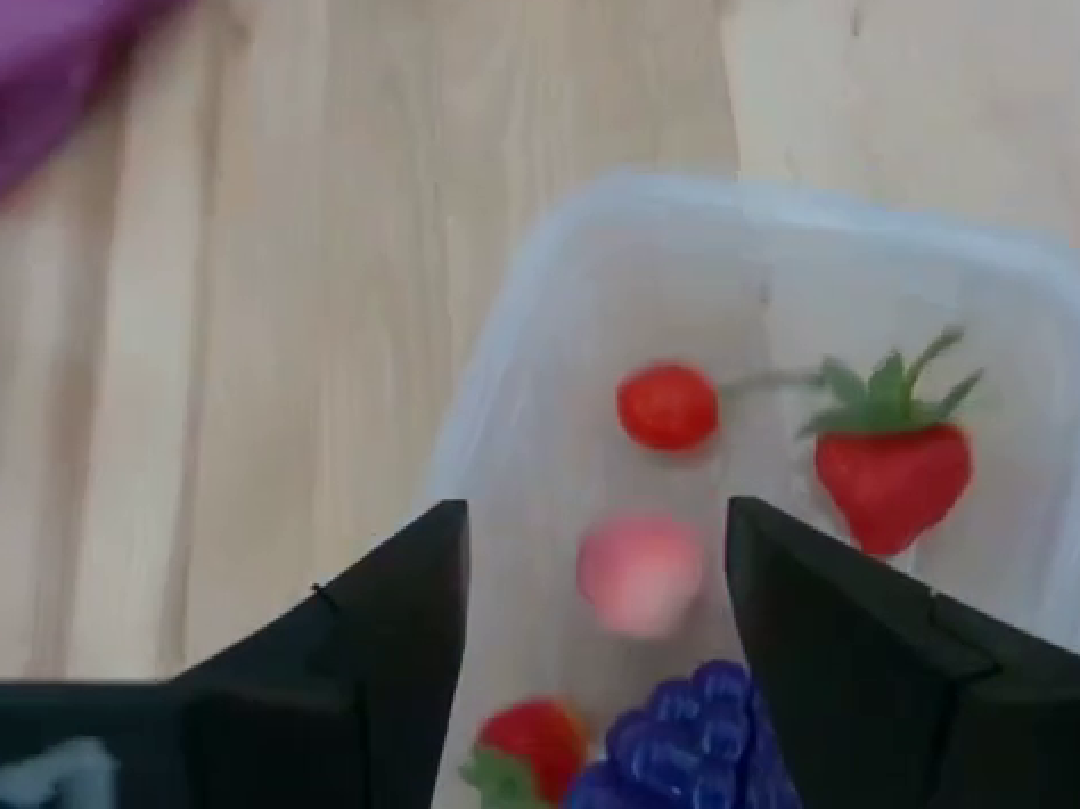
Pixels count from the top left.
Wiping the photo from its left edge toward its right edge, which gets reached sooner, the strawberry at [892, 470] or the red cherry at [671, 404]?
The red cherry.

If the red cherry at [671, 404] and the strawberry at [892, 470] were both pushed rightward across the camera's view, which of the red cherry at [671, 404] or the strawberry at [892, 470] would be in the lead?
The strawberry.

